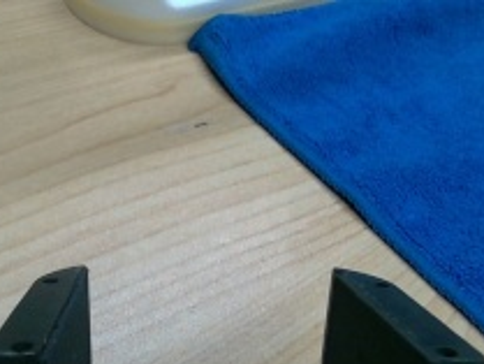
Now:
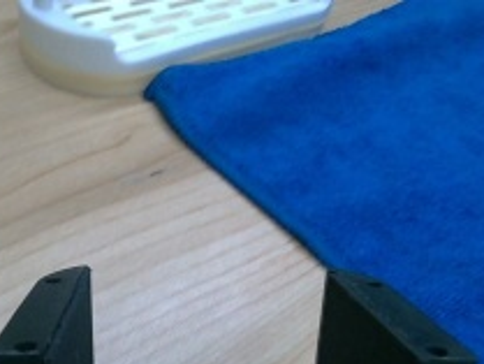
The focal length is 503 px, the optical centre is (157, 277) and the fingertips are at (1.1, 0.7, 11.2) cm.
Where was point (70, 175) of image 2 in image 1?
[113, 120]
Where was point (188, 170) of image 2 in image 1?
[234, 123]
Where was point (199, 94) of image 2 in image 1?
[247, 46]
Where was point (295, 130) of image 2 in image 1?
[345, 90]
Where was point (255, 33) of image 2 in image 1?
out of view
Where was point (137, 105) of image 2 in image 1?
[182, 55]
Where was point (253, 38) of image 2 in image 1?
out of view
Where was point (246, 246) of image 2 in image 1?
[293, 204]
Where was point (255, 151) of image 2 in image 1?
[304, 109]
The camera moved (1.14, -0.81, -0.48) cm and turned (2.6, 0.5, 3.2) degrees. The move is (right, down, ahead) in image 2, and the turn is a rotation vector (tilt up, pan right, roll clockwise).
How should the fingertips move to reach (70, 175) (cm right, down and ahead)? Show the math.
Same point in image 1: (113, 120)
Lens distortion: small
Corrected for the turn = (113, 120) rotated by (-2.6, -0.5, -3.2) degrees = (101, 147)
Parallax in x = 101 - 70 = 31 px
Pixels from centre = 101 - 157 = -56 px
Depth = (focal length × move right - pixels from centre × move ahead) / parallax = (503 × 1.14 - (-56) × (-0.48)) / 31 = (573.42 - 26.88) / 31 = 546.54 / 31 = 17.6 cm
Right of the camera = (x - centre x) × depth / focal length = (70 - 157) × 17.6 / 503 = -3.0 cm
Down from the camera = (y - centre y) × depth / focal length = (175 - 277) × 17.6 / 503 = -3.6 cm
Offset = (right, down, depth) - fingertips = (-3.0, -3.6, 17.6) - (1.1, 0.7, 11.2) = (-4.1, -4.3, 6.4) cm
Between the fingers? no
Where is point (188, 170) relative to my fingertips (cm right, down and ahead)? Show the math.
Same point in image 1: (234, 123)
Lens distortion: small
Corrected for the turn = (234, 123) rotated by (-2.6, -0.5, -3.2) degrees = (221, 144)
Parallax in x = 221 - 188 = 33 px
Pixels from centre = 221 - 157 = 64 px
Depth = (focal length × move right - pixels from centre × move ahead) / parallax = (503 × 1.14 - 64 × (-0.48)) / 33 = (573.42 - (-30.72)) / 33 = 604.14 / 33 = 18.3 cm
Right of the camera = (x - centre x) × depth / focal length = (188 - 157) × 18.3 / 503 = 1.1 cm
Down from the camera = (y - centre y) × depth / focal length = (170 - 277) × 18.3 / 503 = -3.9 cm
Offset = (right, down, depth) - fingertips = (1.1, -3.9, 18.3) - (1.1, 0.7, 11.2) = (0.0, -4.6, 7.1) cm
Between the fingers? no
